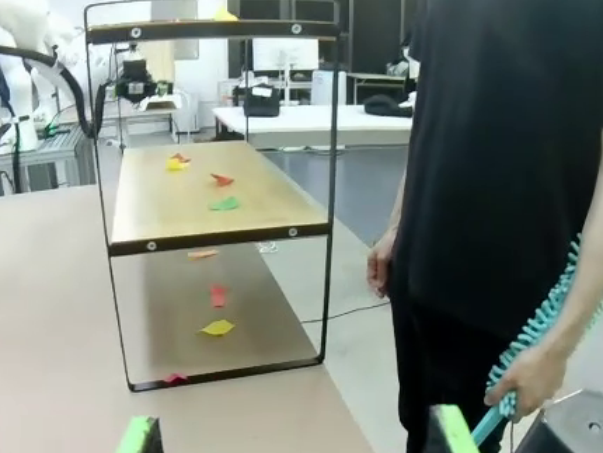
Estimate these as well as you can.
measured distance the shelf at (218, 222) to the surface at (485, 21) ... 15 inches
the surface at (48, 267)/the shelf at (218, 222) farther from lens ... the surface at (48, 267)
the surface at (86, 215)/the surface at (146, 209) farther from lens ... the surface at (86, 215)
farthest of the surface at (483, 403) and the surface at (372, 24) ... the surface at (372, 24)
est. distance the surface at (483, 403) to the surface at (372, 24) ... 160 inches
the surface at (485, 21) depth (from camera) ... 22 inches
